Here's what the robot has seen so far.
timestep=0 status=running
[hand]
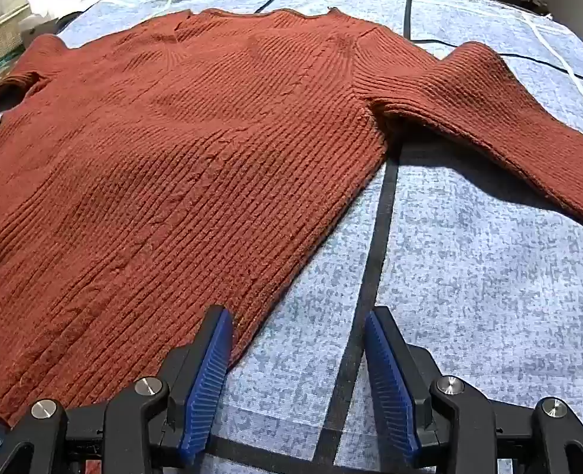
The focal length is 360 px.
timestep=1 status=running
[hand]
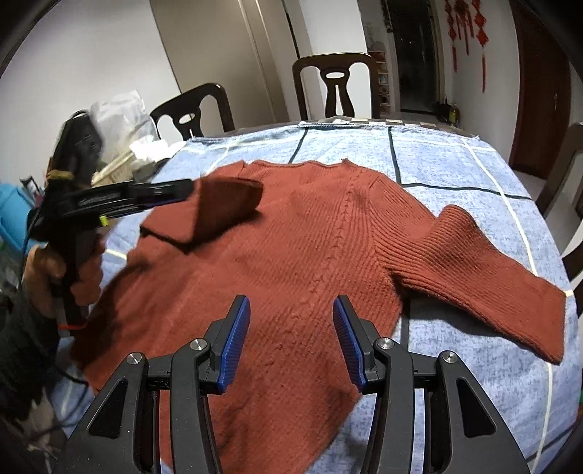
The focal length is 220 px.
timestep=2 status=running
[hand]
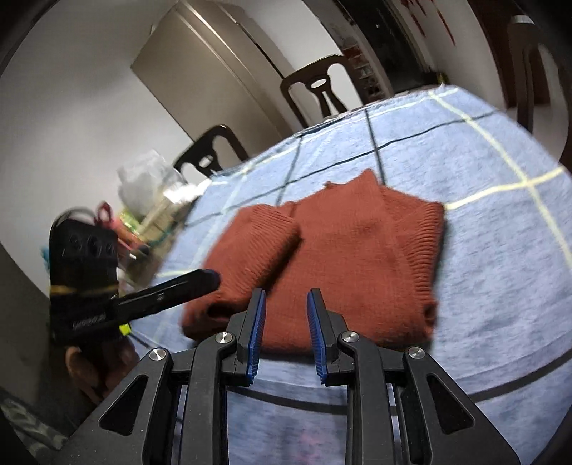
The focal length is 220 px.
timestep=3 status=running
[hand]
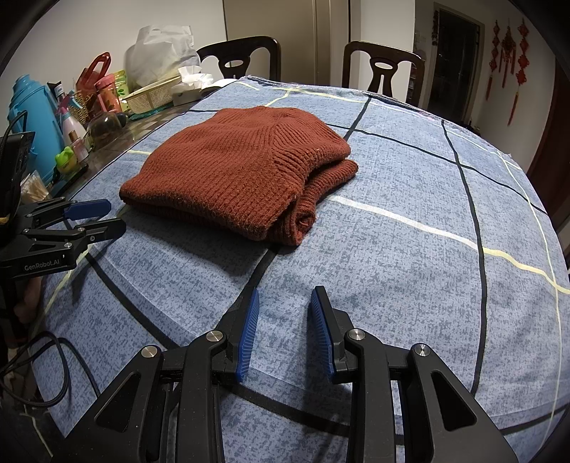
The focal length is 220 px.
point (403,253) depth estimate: 13.8 centimetres
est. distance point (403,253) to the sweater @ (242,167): 12.8 centimetres
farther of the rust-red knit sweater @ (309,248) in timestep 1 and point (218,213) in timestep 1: Point (218,213) in timestep 1
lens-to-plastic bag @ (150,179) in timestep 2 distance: 84.4 centimetres
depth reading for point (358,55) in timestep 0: 23.6 centimetres
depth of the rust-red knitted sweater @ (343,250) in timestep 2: 18.3 centimetres
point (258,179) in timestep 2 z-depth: 46.6 centimetres
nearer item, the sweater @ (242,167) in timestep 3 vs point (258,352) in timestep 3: Point (258,352) in timestep 3
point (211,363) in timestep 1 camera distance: 7.1 centimetres
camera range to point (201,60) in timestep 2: 84.0 centimetres
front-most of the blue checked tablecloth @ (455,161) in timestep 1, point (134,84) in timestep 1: The blue checked tablecloth @ (455,161) in timestep 1
